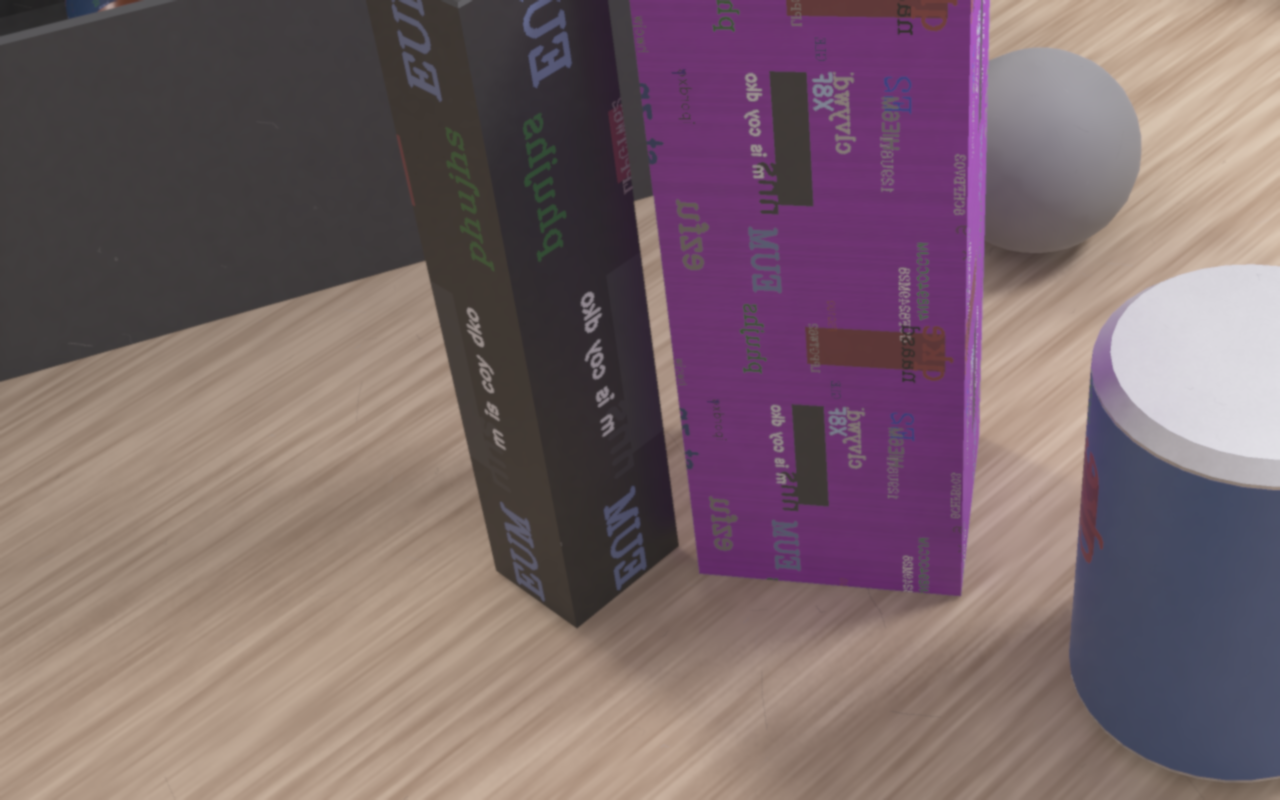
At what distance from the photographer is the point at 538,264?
1.445ft

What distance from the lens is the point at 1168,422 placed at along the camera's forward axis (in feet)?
1.31

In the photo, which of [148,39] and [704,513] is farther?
[148,39]

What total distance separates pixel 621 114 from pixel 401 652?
0.563 ft

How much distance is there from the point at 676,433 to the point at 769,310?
123 mm

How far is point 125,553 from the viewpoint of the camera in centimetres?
56.0

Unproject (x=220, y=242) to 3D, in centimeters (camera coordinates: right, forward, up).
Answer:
(-14.1, 62.3, 5.3)

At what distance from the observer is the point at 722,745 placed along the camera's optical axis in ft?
1.59

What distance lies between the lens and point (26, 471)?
0.59 m

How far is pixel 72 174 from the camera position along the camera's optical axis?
0.59m

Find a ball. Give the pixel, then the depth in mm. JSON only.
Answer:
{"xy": [1055, 150], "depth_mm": 575}

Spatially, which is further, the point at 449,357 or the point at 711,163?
the point at 449,357

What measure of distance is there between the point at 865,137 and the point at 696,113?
39mm

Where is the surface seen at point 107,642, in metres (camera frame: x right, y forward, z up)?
(-0.153, 0.534, -0.070)

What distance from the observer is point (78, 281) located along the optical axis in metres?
0.61

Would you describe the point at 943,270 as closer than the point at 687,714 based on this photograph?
Yes

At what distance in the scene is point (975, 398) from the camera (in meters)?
0.52

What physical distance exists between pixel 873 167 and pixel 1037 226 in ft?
0.60
